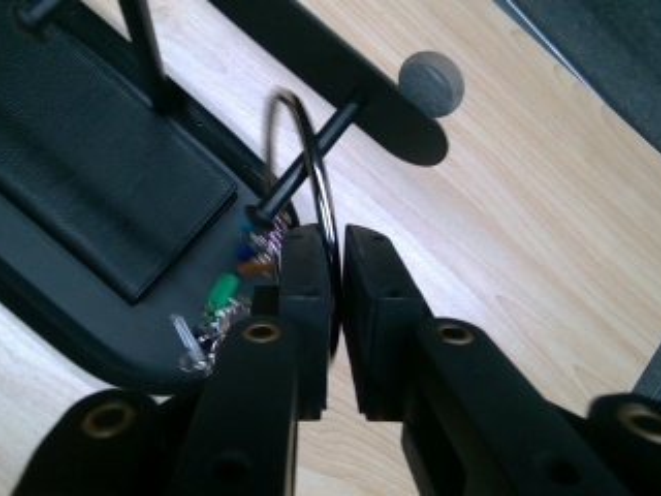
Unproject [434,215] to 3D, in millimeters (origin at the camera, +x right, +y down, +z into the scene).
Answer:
(71, -22, 317)

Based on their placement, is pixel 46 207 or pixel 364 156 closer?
pixel 46 207

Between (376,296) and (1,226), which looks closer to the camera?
(376,296)

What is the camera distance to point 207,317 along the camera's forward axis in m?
0.273

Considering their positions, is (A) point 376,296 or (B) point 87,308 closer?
(A) point 376,296

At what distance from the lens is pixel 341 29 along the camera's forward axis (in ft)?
1.027

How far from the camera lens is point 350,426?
0.290 m

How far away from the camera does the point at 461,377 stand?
0.211 ft

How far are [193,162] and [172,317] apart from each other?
96 millimetres

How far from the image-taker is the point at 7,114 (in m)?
0.252

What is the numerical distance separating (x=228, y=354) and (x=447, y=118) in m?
0.297

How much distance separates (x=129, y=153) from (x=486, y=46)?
26.2 centimetres

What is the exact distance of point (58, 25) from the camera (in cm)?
26.3

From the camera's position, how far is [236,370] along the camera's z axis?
0.064m

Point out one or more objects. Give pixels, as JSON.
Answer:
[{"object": "metal key ring", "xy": [302, 172]}]

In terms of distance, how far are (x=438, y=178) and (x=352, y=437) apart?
0.183 metres

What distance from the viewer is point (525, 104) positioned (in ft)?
1.115

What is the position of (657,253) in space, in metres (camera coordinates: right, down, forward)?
(0.243, 0.004, 0.354)
